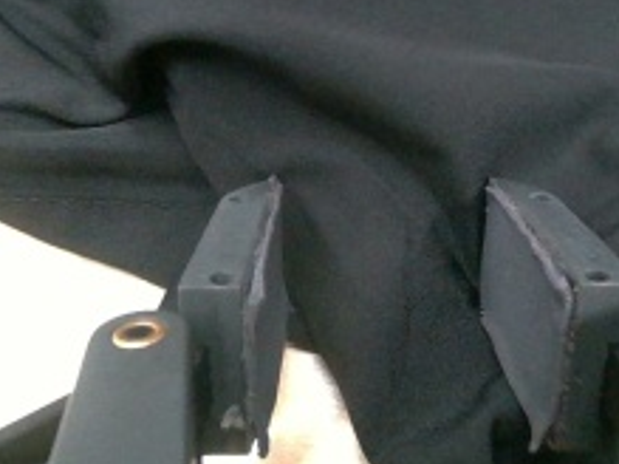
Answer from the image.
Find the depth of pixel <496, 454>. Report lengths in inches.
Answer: The depth is 3.5 inches.
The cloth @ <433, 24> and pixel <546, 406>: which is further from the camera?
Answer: The more distant is the cloth @ <433, 24>.
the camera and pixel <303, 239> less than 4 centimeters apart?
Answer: no
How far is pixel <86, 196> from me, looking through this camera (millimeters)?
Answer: 116 millimeters or so.
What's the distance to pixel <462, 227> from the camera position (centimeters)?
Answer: It's about 10.4 centimeters away.
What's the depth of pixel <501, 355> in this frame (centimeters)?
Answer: Approximately 9.1 centimeters.
